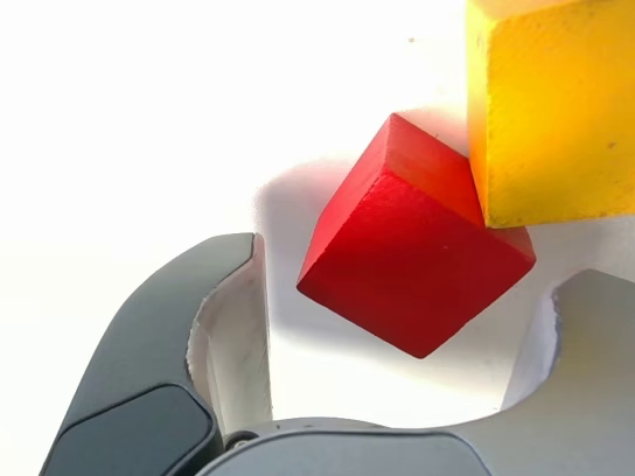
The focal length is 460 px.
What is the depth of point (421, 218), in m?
0.10
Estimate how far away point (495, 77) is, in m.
0.08
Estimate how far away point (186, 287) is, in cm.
9.5
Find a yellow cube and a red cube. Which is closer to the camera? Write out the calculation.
Yellow cube: pixel (555, 111), depth ≈ 8.1 cm
Red cube: pixel (409, 263), depth ≈ 10.4 cm
Depths: 8.1 < 10.4
Answer: yellow cube
